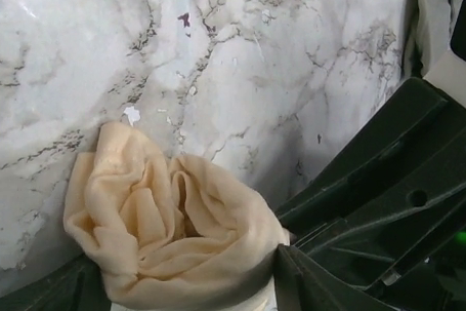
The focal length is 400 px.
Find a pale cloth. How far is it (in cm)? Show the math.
Position in the image: (181, 239)
Endpoints: (67, 190), (269, 278)
Size in the image = √((269 - 67)² + (278 - 190)²) = 220 px
Real size ≈ 7.7 cm
Distance from the camera = focal length × real size / size in the image = 400 × 7.7 / 220 = 14.0 cm
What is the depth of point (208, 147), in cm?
19.0
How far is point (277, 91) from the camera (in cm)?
22.8
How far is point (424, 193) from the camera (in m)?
0.182
